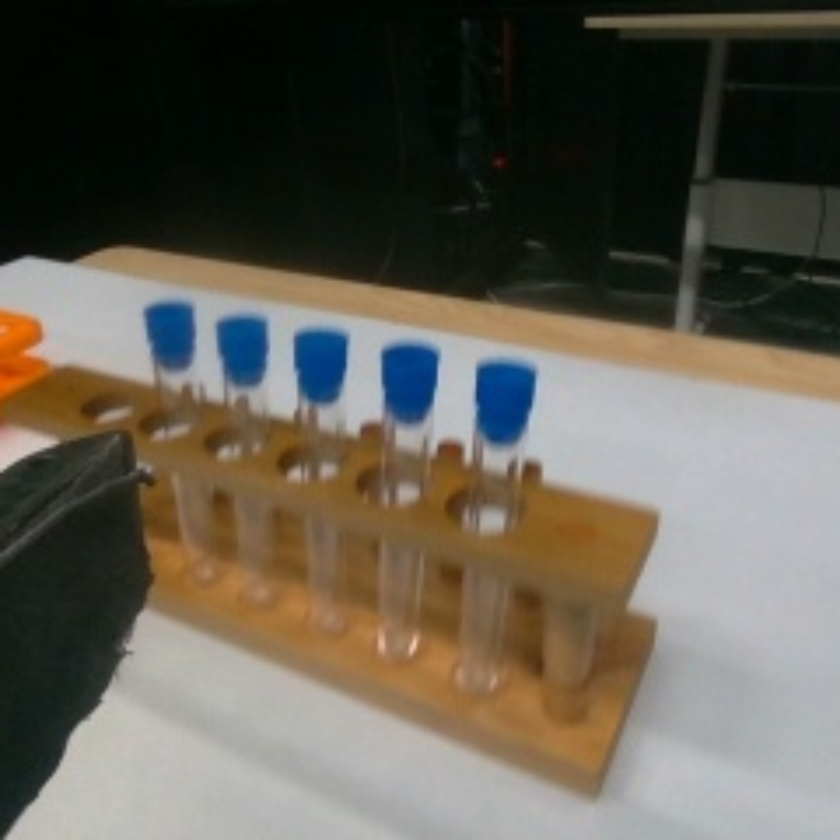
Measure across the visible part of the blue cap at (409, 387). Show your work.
Real size ≈ 2.1 cm
Edges: (409, 344), (409, 421)
Size in the image = 421 − 344 = 77 px
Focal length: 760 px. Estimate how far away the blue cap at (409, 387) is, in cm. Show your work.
Depth = focal length × real size / size in the image = 760 × 2.1 / 77 = 20.7 cm
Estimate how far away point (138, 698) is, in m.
0.27
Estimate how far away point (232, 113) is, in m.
1.59
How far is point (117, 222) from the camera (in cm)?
161.6
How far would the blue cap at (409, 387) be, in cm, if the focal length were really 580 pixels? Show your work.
Depth = focal length × real size / size in the image = 580 × 2.1 / 77 = 15.8 cm
